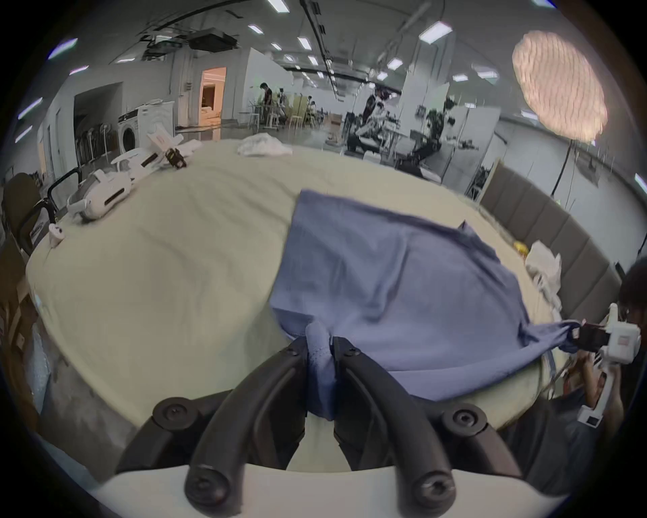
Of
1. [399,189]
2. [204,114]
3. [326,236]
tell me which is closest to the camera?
[326,236]

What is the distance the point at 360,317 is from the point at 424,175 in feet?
9.14

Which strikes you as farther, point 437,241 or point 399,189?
point 399,189

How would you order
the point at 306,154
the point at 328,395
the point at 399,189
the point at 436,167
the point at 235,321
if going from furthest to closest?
the point at 436,167 → the point at 306,154 → the point at 399,189 → the point at 235,321 → the point at 328,395

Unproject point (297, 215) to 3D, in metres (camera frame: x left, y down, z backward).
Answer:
(0.052, -0.086, -0.363)

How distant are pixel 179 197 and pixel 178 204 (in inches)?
1.59

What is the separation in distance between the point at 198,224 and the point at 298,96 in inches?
274.90

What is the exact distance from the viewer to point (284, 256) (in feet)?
0.92

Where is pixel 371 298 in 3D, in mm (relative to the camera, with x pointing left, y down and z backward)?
(-64, 51, -247)

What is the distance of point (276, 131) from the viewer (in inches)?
172.28

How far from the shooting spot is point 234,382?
146mm

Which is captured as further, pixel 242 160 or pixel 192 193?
pixel 242 160

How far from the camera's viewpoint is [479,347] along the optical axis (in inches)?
7.91

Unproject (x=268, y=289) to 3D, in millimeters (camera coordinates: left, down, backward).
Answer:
(70, 37, -235)

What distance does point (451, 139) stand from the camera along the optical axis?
1900mm

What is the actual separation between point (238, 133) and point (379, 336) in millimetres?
5279

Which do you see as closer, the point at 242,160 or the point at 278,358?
the point at 278,358

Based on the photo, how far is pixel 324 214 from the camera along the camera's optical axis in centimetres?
38.4

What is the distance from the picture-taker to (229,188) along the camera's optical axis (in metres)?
0.41

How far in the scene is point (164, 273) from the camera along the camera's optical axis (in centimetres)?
20.9

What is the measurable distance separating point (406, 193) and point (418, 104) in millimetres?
5809

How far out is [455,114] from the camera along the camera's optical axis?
7.835 feet

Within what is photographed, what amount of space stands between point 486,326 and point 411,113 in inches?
245.37
